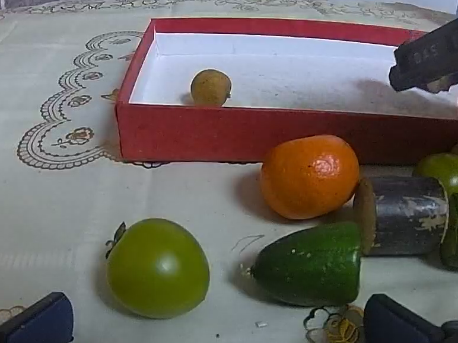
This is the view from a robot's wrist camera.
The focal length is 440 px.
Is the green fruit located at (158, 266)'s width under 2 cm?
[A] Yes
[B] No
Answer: B
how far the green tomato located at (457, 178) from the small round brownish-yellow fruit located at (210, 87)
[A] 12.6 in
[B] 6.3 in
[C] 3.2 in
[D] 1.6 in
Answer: B
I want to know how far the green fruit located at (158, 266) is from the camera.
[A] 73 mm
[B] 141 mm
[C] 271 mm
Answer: B
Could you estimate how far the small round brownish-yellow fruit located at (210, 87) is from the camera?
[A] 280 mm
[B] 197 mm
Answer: A
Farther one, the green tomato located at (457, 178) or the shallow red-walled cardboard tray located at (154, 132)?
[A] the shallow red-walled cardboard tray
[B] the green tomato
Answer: A
